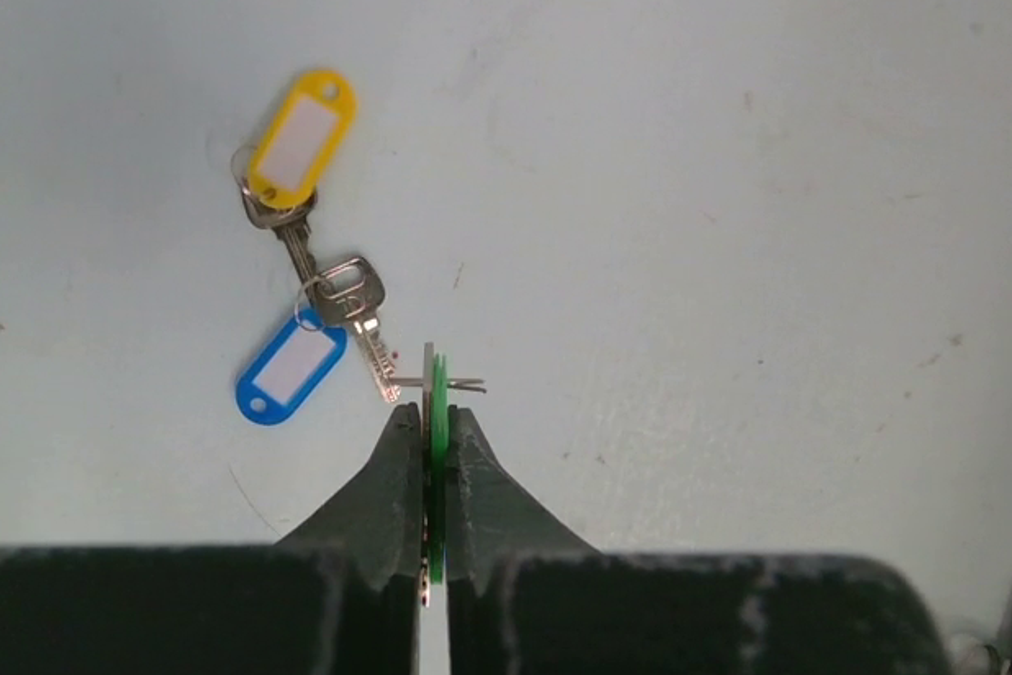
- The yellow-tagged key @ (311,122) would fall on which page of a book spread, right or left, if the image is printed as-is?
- Left
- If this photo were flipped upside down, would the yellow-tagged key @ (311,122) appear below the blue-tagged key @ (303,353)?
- Yes
